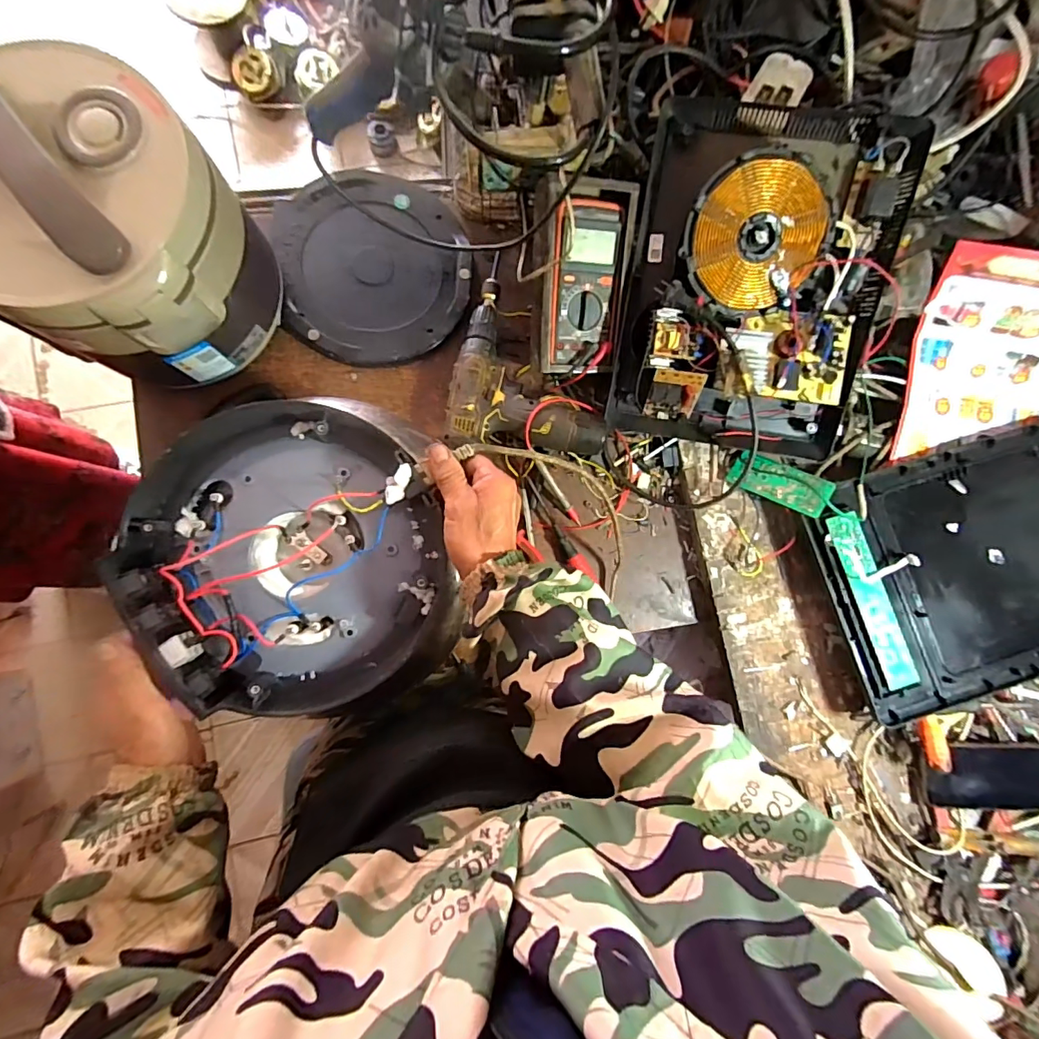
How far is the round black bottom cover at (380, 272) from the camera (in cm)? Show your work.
Opposite edges: (276, 258), (473, 258)
Actual size ~ 24.4 cm
Apparent size = 473 - 276 = 197 px
Focal length ~ 500 px
Depth = focal length * actual size / apparent size = 500 * 24.4 / 197 = 61.9 cm
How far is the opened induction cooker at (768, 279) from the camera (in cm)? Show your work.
Opposite edges: (803, 107), (736, 448)
Actual size ~ 39.7 cm
Apparent size = sqrt((803 - 736)**2 + (448 - 107)**2) = 348 px
Depth = focal length * actual size / apparent size = 500 * 39.7 / 348 = 57.0 cm
